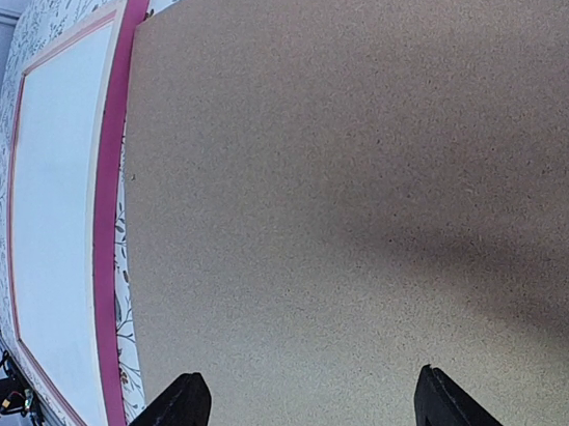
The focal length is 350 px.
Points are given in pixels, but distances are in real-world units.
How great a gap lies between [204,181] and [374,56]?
11.0 centimetres

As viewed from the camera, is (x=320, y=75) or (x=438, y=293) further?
(x=320, y=75)

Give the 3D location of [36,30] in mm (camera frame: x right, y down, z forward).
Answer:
(-406, -292, 424)

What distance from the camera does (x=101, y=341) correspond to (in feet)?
0.795

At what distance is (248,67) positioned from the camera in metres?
0.173

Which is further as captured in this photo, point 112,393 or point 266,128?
point 112,393

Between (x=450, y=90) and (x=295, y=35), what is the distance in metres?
0.080

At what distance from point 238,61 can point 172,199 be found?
8.9 cm

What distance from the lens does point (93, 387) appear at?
287 millimetres

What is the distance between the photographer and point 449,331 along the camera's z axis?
0.396ft

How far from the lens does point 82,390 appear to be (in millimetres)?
303

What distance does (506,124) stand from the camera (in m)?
0.108

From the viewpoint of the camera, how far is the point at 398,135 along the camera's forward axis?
13.1 centimetres

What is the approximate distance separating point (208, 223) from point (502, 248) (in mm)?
143

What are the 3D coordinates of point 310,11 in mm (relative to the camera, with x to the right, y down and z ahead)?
(12, -97, 152)

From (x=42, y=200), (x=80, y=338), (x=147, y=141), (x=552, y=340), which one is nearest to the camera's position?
(x=552, y=340)

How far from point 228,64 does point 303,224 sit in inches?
3.84

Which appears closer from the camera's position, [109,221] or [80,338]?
[109,221]

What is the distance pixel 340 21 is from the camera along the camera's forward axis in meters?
0.144

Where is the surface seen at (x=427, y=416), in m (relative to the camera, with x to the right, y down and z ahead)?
(0.038, 0.056, 0.080)

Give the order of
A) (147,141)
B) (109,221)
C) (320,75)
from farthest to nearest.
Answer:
(109,221) → (147,141) → (320,75)

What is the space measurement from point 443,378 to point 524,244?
61mm

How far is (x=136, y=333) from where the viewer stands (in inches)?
9.19
